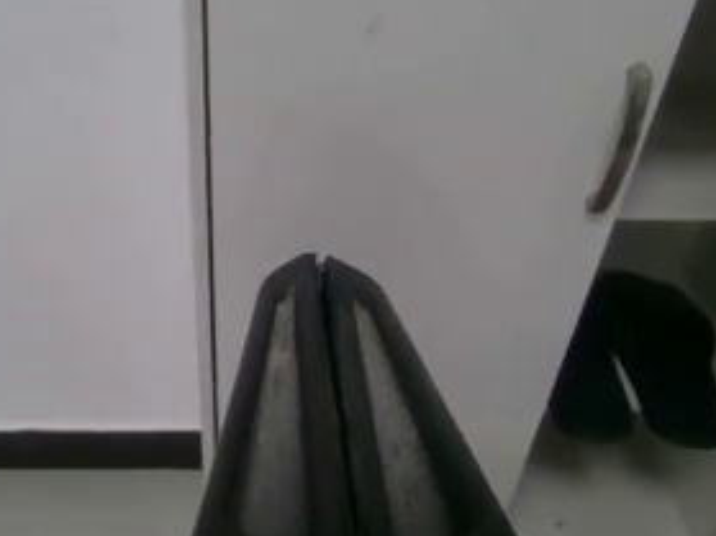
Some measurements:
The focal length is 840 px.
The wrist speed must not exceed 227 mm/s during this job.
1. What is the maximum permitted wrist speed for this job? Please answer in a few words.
227 mm/s
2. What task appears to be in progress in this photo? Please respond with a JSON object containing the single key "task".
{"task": "opening or closing a cabinet door"}
3. Can you tell how far the spot at (491, 167) is from the camera? Reply in plain English.
That's 51.1 centimeters.
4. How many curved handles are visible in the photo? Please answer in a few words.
One handle
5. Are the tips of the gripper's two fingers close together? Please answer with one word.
Yes
